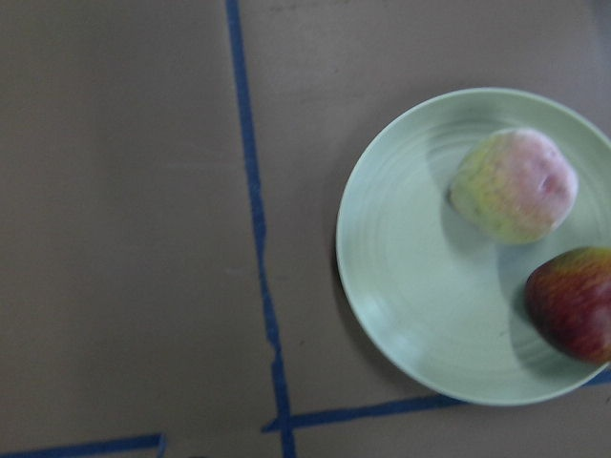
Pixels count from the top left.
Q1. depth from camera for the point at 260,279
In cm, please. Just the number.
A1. 34.0

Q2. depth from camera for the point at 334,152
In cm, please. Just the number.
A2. 34.9

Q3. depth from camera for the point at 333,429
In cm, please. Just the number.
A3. 33.1

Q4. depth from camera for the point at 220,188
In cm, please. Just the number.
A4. 34.5

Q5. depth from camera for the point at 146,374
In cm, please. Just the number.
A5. 33.2

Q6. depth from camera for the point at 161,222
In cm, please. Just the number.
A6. 34.2

